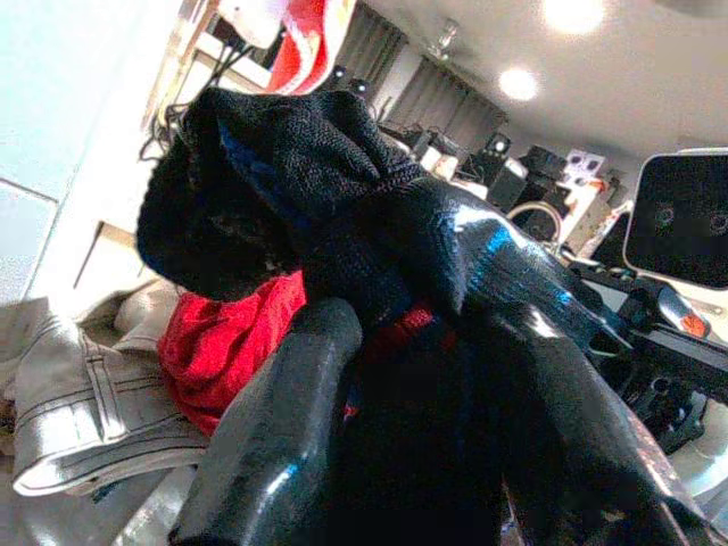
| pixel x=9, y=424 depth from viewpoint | 30.3cm |
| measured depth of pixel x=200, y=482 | 5.9cm |
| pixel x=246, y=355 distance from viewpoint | 27.3cm |
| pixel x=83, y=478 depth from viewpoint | 27.5cm |
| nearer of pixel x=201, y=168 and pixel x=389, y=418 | pixel x=389, y=418 |
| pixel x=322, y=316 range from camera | 8.8cm |
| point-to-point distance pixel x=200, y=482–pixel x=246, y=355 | 22.2cm |
